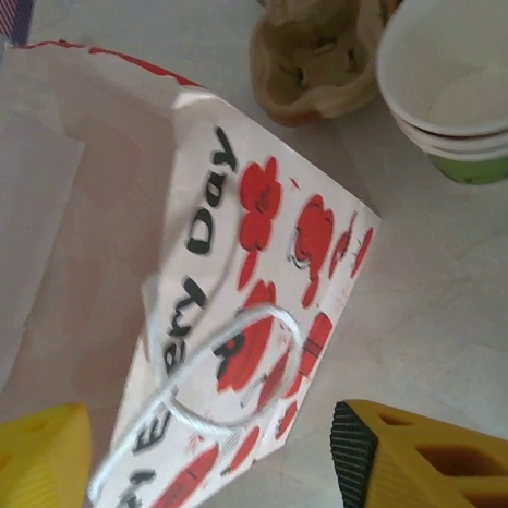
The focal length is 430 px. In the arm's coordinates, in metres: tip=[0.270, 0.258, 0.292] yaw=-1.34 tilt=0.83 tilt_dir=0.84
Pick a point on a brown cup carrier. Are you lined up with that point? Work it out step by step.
Brown cup carrier: pixel (313, 48)
Where the gripper would land if lowered vertically: (406, 364)
Gap right in the picture ≈ -0.044 m
Gap up in the picture ≈ 0.270 m
Picture right, in the arm's axes = (cos(yaw), sin(yaw)) = (cos(-1.34), sin(-1.34)) = (0.229, -0.973)
Picture up, in the arm's axes = (-sin(yaw), cos(yaw)) = (0.973, 0.229)
Move = gap right · picture right + gap up · picture up = -0.044 · (0.229, -0.973) + 0.270 · (0.973, 0.229) = (0.253, 0.105) m
Target = tip + move = (0.270, 0.258) + (0.253, 0.105) = (0.523, 0.363) m
Distance to move = √(0.253² + 0.105²) = 0.274 m
Lined up (within 0.02 m)? 0.274 ≥ 0.02, so no
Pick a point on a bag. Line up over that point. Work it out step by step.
Bag: pixel (121, 138)
Where the gripper would land if lowered vertically: (406, 364)
Gap right in the picture ≈ -0.050 m
Gap up in the picture ≈ 0.090 m
Picture right, in the arm's axes = (cos(yaw), sin(yaw)) = (cos(-1.34), sin(-1.34)) = (0.229, -0.973)
Picture up, in the arm's axes = (-sin(yaw), cos(yaw)) = (0.973, 0.229)
Move = gap right · picture right + gap up · picture up = -0.050 · (0.229, -0.973) + 0.090 · (0.973, 0.229) = (0.076, 0.069) m
Target = tip + move = (0.270, 0.258) + (0.076, 0.069) = (0.346, 0.327) m
Distance to move = √(0.076² + 0.069²) = 0.103 m
Lined up already (within 0.02 m)? 0.103 ≥ 0.02, so no
